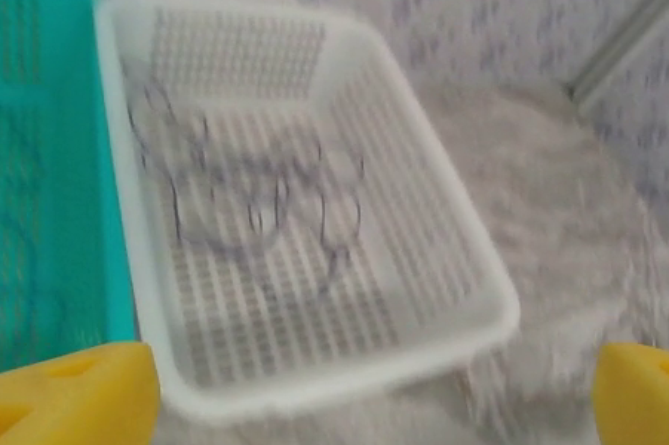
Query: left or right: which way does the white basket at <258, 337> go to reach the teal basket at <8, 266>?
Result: left
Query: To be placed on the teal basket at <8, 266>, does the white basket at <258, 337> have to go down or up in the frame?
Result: up
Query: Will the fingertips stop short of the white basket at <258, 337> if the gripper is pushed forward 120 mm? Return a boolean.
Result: true
